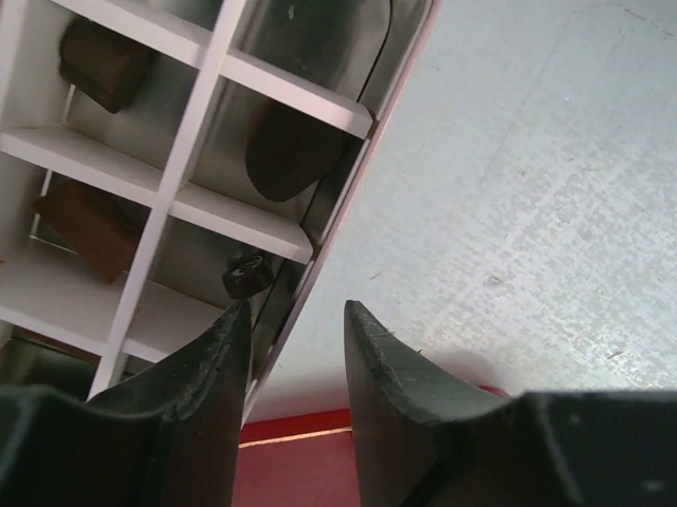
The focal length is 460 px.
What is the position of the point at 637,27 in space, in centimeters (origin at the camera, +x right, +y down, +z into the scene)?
(10.9, -8.2, 17.4)

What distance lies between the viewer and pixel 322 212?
149mm

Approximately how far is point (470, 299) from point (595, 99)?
0.302 ft

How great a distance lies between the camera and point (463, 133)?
0.178 meters

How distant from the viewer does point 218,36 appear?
11.0 centimetres

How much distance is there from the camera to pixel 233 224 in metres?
0.130

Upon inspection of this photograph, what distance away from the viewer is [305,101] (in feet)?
0.389

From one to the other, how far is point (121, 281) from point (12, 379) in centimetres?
7.0

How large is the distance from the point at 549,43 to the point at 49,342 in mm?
223

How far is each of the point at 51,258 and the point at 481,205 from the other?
16.7 centimetres

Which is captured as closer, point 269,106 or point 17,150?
point 17,150

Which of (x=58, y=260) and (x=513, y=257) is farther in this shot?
(x=513, y=257)

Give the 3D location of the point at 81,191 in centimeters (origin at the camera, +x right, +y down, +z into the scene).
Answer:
(-8.8, -2.1, 14.9)

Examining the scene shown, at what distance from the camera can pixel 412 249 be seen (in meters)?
0.192

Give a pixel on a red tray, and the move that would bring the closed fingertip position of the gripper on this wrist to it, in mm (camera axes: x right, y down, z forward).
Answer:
(296, 470), offset (-6, 83, 61)

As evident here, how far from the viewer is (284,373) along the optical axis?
0.205 meters

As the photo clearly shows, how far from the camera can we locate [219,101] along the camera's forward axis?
160mm

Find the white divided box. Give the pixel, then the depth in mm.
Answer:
(187, 117), 117 mm

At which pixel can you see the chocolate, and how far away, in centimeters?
(288, 148), 14.3 centimeters
